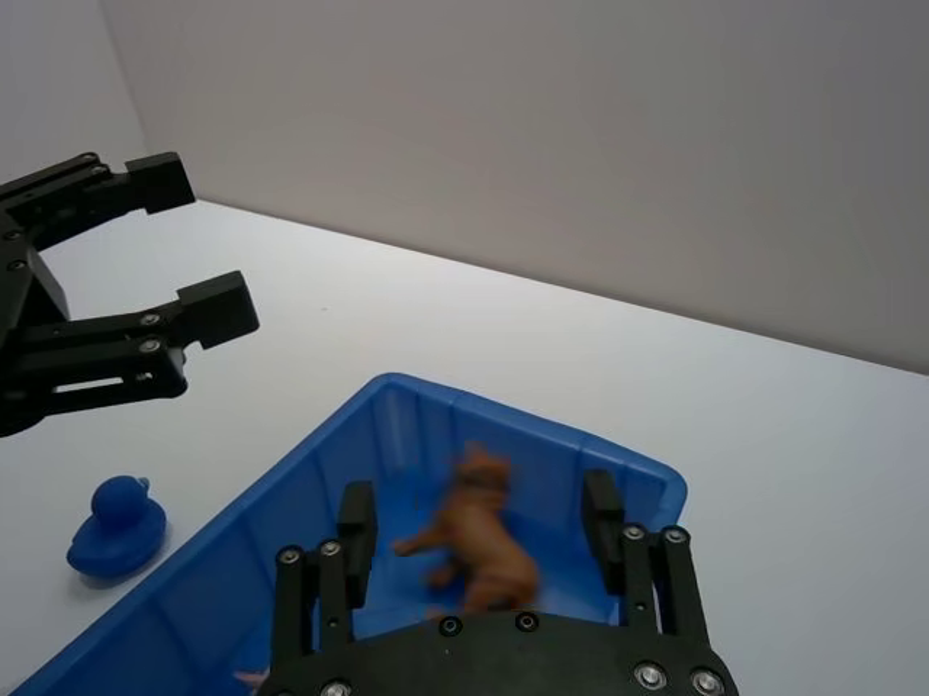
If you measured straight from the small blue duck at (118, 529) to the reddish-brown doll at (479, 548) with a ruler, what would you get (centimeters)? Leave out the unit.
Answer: 20.0
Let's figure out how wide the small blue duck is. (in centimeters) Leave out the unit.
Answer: 4.3
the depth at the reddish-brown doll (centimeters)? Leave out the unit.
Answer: 27.8
